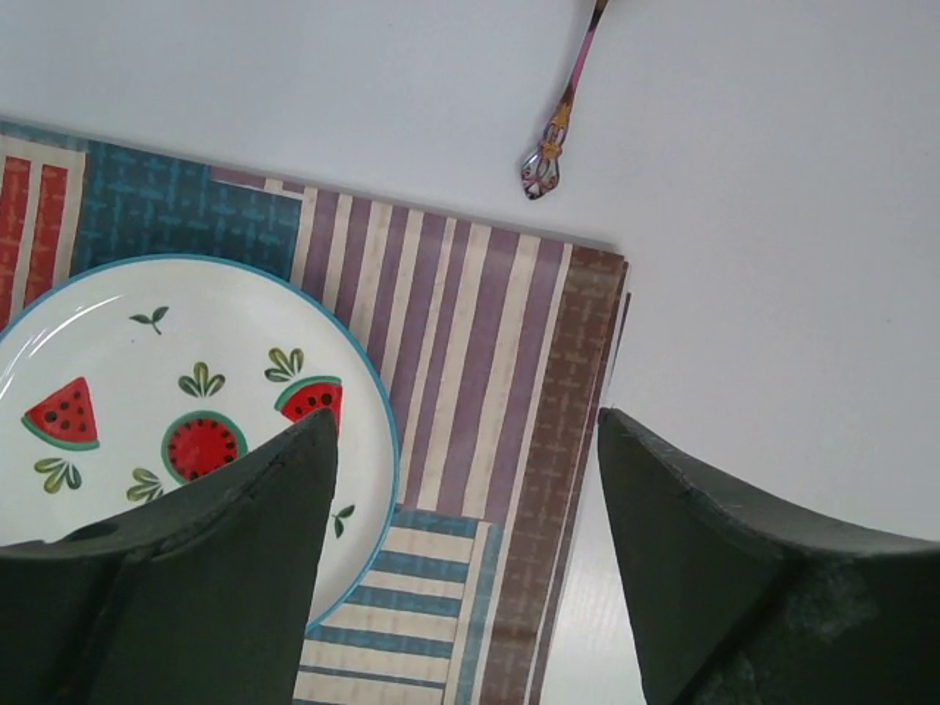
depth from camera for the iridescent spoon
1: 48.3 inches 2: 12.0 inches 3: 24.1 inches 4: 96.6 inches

2

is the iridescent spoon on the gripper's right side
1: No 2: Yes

2

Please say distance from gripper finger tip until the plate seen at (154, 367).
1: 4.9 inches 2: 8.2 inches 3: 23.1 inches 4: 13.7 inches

2

